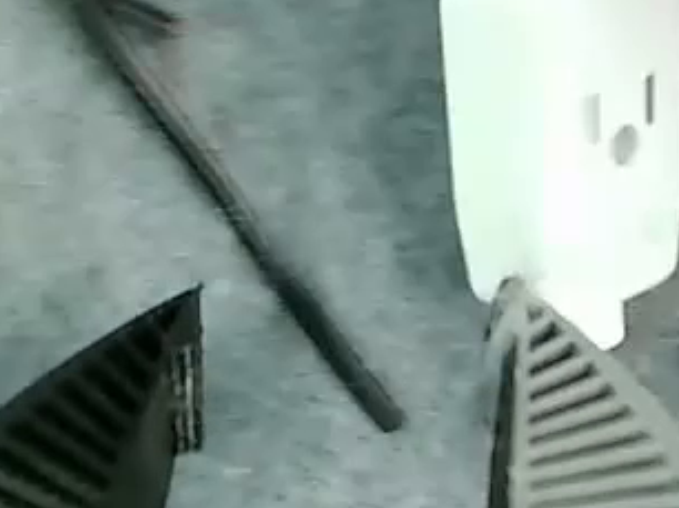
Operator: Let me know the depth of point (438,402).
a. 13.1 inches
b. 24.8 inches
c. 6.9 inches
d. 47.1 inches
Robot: c
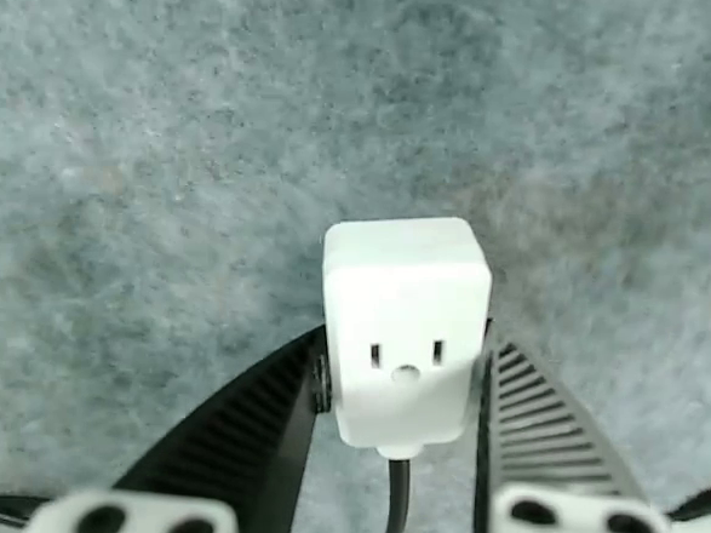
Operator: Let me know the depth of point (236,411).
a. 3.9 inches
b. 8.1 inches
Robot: a
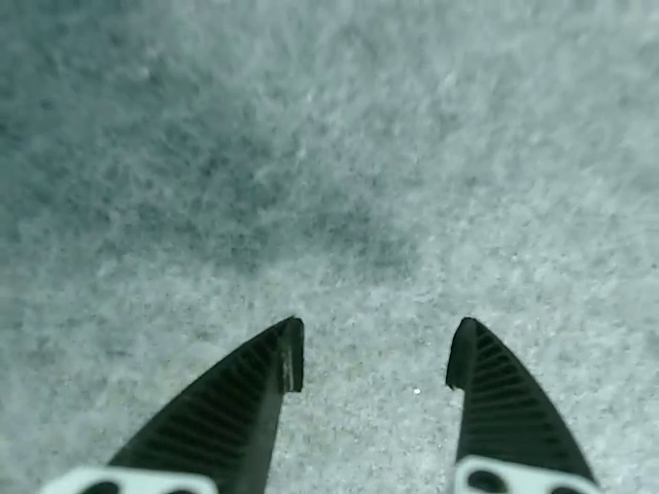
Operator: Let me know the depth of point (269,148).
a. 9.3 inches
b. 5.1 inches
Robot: b
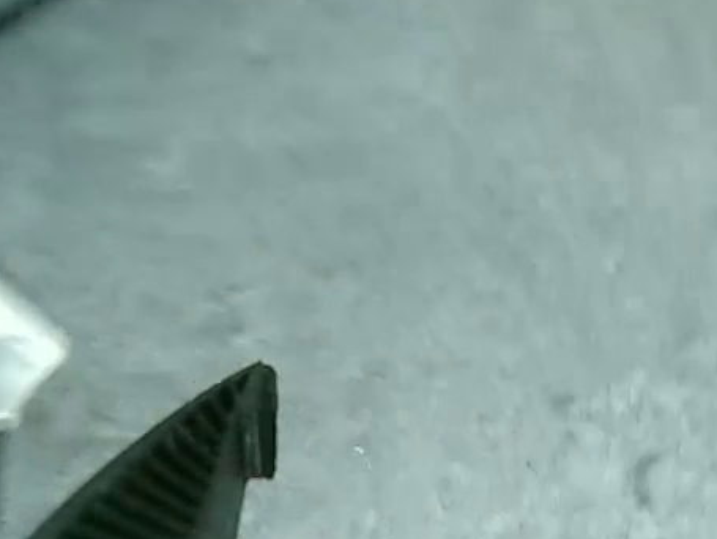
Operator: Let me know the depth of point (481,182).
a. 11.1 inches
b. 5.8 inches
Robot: a
